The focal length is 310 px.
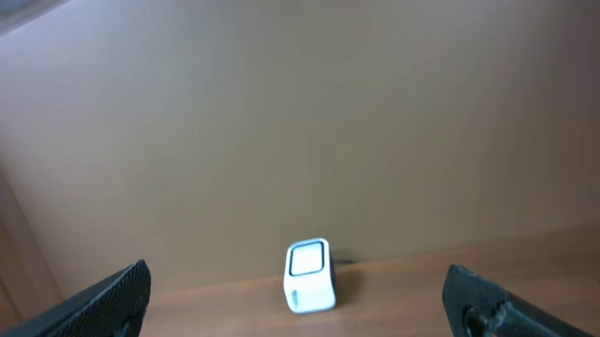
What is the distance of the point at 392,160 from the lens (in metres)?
0.595

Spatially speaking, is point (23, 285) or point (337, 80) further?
point (23, 285)

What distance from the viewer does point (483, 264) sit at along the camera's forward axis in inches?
21.04

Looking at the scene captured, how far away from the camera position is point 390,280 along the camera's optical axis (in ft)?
1.889

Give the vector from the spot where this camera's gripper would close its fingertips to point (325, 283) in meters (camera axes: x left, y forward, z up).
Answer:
(-0.051, 0.445, -0.171)

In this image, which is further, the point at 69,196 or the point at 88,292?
the point at 69,196

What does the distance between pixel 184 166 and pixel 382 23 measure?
19.96 inches

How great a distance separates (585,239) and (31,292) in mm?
1312

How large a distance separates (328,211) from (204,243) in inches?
12.76

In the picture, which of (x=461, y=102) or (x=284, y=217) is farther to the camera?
(x=284, y=217)

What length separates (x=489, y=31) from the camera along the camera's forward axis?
0.495 meters

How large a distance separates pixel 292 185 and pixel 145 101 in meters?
0.376

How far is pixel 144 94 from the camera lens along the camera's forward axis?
66.8 cm

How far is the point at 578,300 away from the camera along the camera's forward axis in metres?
0.407

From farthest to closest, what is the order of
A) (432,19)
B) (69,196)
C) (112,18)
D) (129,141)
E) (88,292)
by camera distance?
(69,196) > (129,141) > (112,18) > (432,19) > (88,292)

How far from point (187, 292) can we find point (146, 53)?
588 mm

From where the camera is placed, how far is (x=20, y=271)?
0.842 meters

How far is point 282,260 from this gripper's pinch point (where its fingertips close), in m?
0.644

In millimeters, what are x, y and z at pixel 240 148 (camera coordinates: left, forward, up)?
(122, 656, 41)

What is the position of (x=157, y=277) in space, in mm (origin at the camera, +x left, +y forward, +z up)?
(375, 815, -297)

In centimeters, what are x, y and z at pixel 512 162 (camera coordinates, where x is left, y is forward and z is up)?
(-39.2, 54.9, 0.9)

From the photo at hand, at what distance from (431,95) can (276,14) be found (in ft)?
1.055

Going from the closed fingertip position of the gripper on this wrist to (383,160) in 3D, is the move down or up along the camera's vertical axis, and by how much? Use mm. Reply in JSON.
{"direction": "up", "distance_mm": 48}

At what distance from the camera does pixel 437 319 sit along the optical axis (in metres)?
0.447

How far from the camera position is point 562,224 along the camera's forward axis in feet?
1.828

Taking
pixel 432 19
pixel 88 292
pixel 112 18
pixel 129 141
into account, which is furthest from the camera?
pixel 129 141

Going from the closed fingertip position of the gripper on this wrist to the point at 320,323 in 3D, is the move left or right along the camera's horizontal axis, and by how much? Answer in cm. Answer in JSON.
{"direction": "right", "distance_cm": 3.9}
